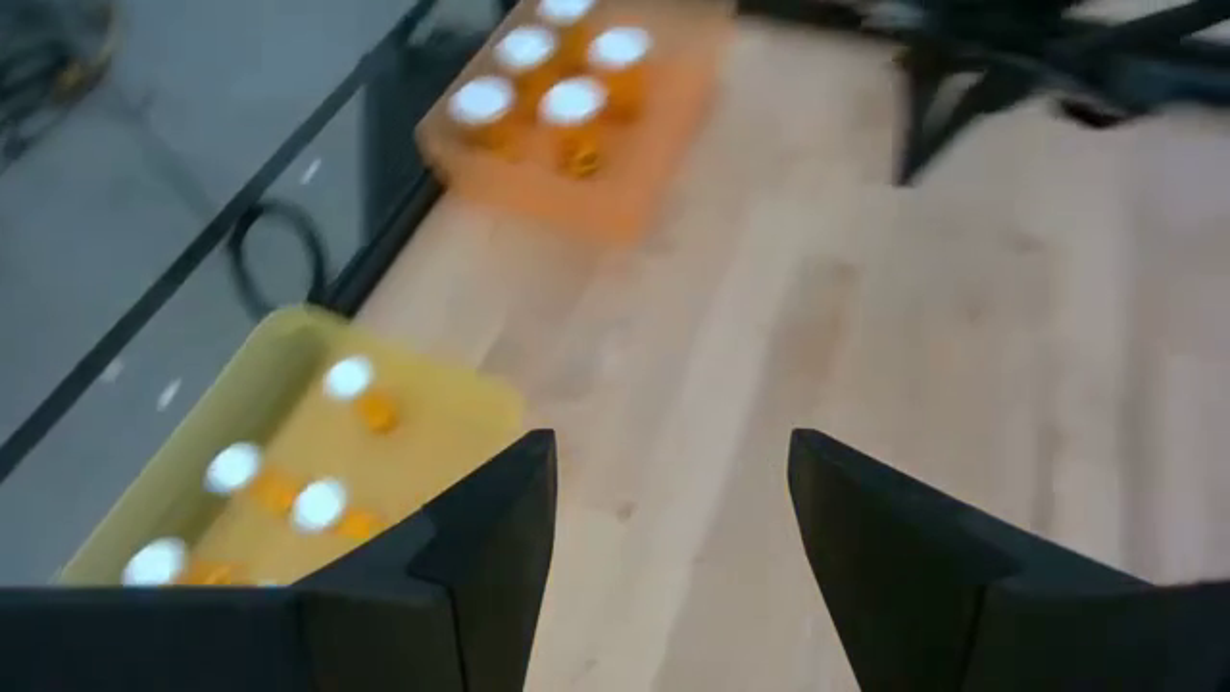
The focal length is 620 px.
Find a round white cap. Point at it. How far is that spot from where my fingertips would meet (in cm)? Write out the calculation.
Where the fingertips would meet: pixel (677, 460), depth ~ 11.0 cm
Round white cap: pixel (156, 566), depth ~ 32.2 cm
Ahead = object depth - fingertip depth = 32.2 - 11.0 = 21.2 cm
Right of the fingertips ~ -25.3 cm
Down from the fingertips ~ 9.3 cm
Straight-line distance = sqrt(ahead**2 + right**2 + down**2) = sqrt(21.2**2 + (-25.3)**2 + 9.3**2) = 34.3 cm
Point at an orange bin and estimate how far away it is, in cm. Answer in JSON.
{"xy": [600, 204], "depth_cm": 46.3}
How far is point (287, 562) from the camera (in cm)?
38.3
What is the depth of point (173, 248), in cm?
159.4
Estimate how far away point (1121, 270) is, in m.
0.47
